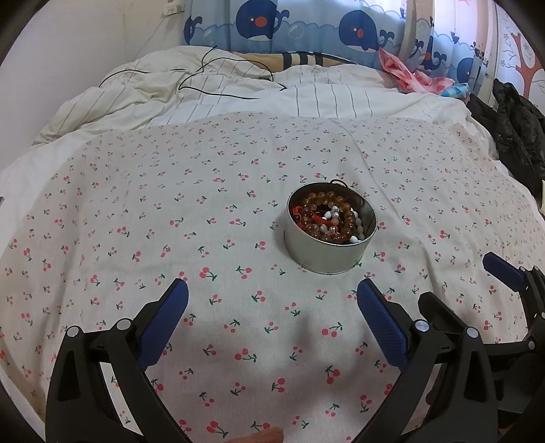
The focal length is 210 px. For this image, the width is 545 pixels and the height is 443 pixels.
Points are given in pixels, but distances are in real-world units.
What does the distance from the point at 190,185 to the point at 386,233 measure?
0.269 m

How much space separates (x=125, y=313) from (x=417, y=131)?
0.674m

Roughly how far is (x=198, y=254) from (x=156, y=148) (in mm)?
301

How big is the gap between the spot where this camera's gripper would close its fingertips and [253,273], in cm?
7.2

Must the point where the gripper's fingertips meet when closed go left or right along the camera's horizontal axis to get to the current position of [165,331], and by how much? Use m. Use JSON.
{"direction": "left", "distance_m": 0.046}

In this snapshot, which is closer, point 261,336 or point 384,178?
point 261,336

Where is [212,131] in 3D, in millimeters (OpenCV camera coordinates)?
(-122, -190, 401)

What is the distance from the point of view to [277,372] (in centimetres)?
14.3

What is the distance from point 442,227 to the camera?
22.5 centimetres

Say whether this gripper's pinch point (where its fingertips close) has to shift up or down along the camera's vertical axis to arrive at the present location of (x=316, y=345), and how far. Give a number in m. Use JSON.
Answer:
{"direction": "down", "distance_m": 0.071}

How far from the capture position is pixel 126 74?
1.481ft

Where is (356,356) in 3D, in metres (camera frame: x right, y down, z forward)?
(0.075, 0.117, 0.145)

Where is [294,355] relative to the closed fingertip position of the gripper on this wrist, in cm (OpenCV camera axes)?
(2.0, 7.8, 2.1)

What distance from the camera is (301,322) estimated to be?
0.166 meters

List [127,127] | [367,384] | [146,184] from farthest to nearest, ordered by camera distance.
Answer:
[127,127], [146,184], [367,384]

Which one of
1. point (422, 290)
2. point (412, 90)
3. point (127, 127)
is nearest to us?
point (422, 290)

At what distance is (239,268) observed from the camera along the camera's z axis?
0.203m

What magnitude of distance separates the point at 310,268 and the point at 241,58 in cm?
86.2

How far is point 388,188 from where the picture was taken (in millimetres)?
286

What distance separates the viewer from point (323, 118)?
1.536ft

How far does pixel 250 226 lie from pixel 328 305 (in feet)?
0.411

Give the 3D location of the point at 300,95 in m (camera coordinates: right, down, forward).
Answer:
(0.081, -0.347, 0.497)

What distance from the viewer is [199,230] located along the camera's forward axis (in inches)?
9.24

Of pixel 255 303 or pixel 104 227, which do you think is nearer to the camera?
pixel 255 303

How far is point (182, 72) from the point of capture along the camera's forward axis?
0.541 metres

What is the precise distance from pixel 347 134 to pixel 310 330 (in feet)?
1.185

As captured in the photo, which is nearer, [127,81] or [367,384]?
[367,384]
